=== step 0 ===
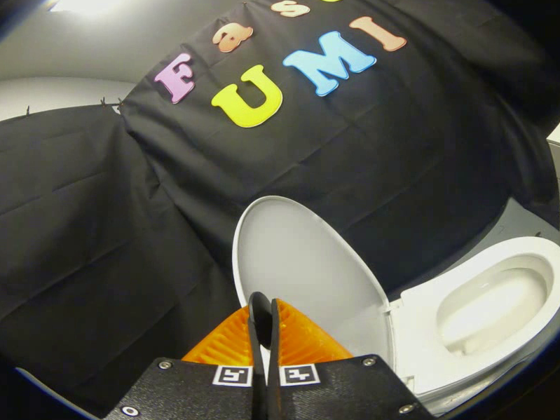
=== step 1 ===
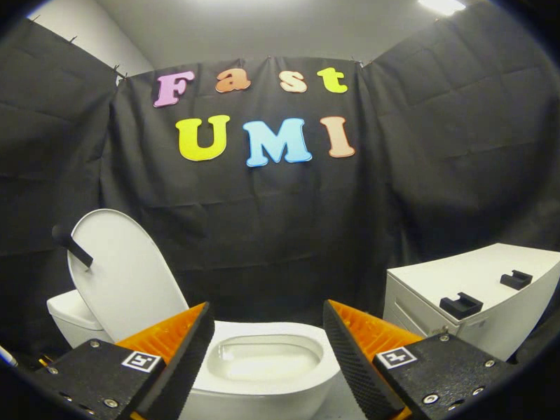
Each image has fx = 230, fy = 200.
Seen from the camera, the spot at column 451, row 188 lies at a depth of 0.846 metres.
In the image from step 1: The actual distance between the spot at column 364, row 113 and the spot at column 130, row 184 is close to 1.427 metres.
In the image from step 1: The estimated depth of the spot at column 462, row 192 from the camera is 0.787 metres.
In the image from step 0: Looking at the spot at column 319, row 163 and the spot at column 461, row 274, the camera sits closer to the spot at column 461, row 274.
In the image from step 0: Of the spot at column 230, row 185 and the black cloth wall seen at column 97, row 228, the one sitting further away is the spot at column 230, row 185.
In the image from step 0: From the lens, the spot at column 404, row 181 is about 0.881 metres away.
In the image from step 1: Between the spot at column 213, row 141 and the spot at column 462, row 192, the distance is 1.265 metres.
